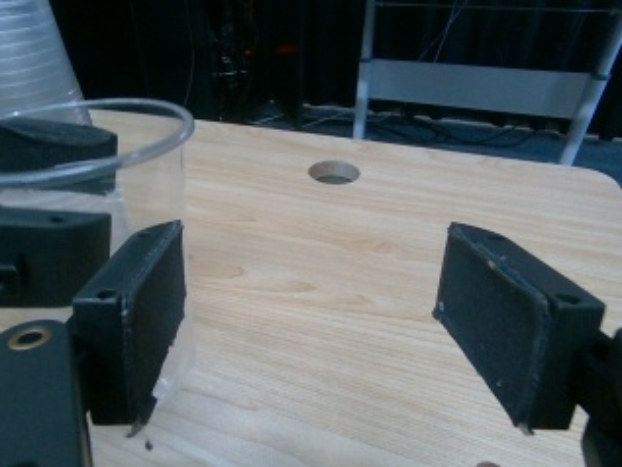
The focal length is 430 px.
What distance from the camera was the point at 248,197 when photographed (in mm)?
378

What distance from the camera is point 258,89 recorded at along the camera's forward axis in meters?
2.070

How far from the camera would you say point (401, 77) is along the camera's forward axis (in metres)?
1.609

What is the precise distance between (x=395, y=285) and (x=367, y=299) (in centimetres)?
2.4

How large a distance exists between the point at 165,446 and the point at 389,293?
0.530 ft

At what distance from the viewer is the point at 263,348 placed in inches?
9.54

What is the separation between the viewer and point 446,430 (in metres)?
0.209

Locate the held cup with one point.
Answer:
[67, 154]

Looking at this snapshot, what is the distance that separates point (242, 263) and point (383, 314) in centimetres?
10.4

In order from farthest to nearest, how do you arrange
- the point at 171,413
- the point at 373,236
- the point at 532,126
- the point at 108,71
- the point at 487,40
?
1. the point at 532,126
2. the point at 487,40
3. the point at 108,71
4. the point at 373,236
5. the point at 171,413

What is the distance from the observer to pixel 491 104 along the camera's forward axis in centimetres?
158.8

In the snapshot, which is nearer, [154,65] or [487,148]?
[154,65]

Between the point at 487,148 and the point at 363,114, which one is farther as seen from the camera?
the point at 487,148

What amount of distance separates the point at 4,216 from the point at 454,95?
1.699 m

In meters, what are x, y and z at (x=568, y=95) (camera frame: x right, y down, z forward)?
(0.860, -0.466, 1.517)

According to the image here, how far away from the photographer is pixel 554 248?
332 millimetres

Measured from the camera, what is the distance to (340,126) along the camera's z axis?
6.774 feet

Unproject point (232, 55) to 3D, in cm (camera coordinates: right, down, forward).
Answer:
(-35.1, -78.9, 186.4)
